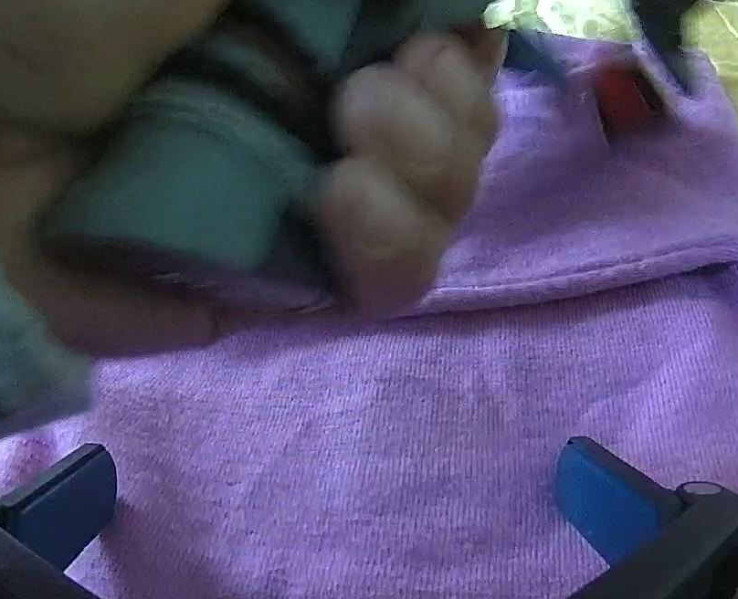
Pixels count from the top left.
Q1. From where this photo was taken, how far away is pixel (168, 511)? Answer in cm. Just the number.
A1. 15.7

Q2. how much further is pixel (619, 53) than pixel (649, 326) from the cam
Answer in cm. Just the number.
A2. 11.1

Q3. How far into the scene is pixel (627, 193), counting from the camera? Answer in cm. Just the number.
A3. 21.5

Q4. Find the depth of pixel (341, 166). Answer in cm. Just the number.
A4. 9.7

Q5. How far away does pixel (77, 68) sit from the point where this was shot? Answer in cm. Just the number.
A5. 8.1

